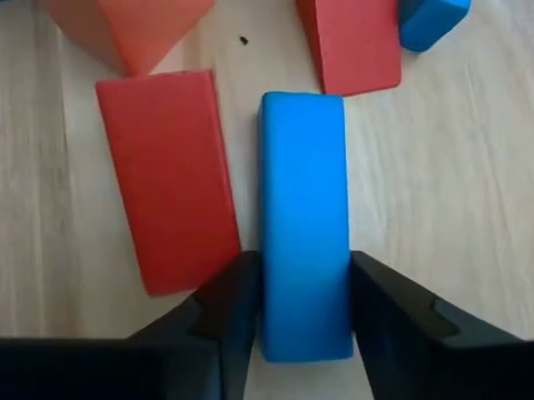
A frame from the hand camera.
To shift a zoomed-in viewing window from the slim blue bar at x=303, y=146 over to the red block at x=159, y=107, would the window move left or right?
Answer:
left
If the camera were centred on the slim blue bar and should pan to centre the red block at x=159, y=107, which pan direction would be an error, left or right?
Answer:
right
